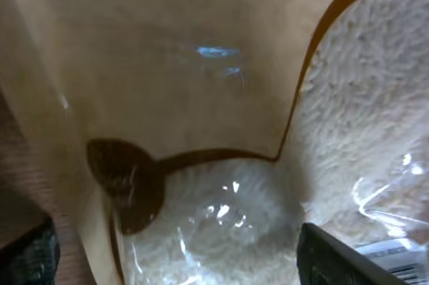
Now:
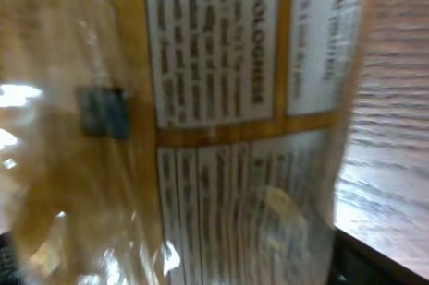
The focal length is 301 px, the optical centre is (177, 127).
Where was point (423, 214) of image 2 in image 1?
out of view
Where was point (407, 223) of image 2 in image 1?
out of view
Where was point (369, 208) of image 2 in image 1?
out of view
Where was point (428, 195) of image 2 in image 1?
out of view
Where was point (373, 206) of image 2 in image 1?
out of view
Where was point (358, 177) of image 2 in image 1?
out of view
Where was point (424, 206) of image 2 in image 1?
out of view
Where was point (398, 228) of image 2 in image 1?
out of view
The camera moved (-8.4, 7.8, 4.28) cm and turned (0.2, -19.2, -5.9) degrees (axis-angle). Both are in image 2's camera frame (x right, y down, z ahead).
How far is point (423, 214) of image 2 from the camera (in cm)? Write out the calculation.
Same point in image 1: out of view, so can't triangulate
Depth ≈ 9.2 cm
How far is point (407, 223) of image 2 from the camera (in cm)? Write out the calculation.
Same point in image 1: out of view, so can't triangulate
Depth ≈ 9.4 cm
